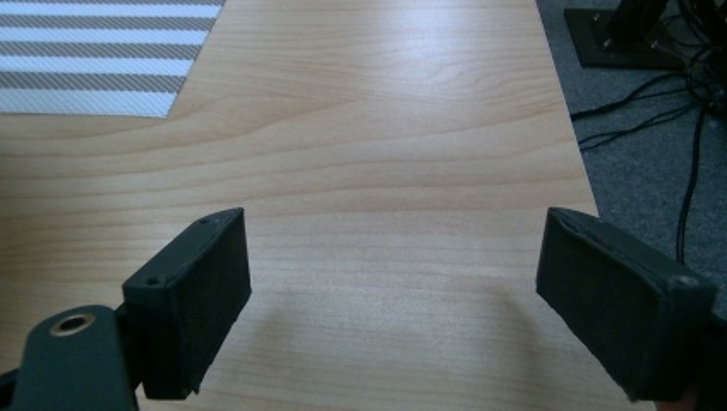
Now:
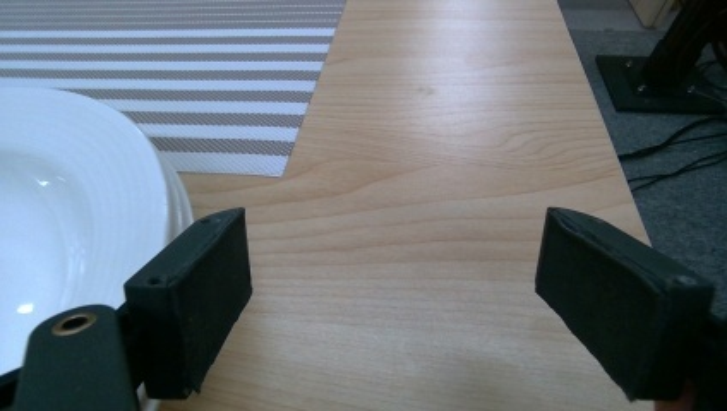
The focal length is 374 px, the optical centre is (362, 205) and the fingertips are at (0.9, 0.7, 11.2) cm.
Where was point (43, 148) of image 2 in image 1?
out of view
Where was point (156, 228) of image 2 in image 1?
out of view
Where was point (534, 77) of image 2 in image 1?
[476, 2]
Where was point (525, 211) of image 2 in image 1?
[452, 152]
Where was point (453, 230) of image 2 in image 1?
[365, 175]
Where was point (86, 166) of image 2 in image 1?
out of view
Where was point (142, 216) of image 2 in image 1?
out of view
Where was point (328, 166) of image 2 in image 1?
[224, 104]
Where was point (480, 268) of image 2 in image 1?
[393, 219]
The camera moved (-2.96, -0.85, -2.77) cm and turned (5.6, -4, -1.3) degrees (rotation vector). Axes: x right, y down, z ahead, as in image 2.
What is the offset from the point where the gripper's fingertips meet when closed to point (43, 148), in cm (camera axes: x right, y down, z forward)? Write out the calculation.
Match in image 1: out of view, so can't triangulate
Depth: about 14.3 cm
Right of the camera = (x - centre x) * depth / focal length = (43 - 362) * 14.3 / 374 = -12.2 cm
Down from the camera = (y - centre y) * depth / focal length = (148 - 205) * 14.3 / 374 = -2.2 cm
From the fingertips = (right, down, depth) - fingertips = (-12.2, -2.2, 14.3) - (0.9, 0.7, 11.2) = (-13.1, -2.9, 3.1) cm
Between the fingers? no
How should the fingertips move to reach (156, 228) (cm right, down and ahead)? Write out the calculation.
Match in image 1: out of view, so can't triangulate
Depth: about 11.8 cm
Right of the camera = (x - centre x) * depth / focal length = (156 - 362) * 11.8 / 374 = -6.5 cm
Down from the camera = (y - centre y) * depth / focal length = (228 - 205) * 11.8 / 374 = 0.7 cm
From the fingertips = (right, down, depth) - fingertips = (-6.5, 0.7, 11.8) - (0.9, 0.7, 11.2) = (-7.4, 0.0, 0.6) cm
Between the fingers? no
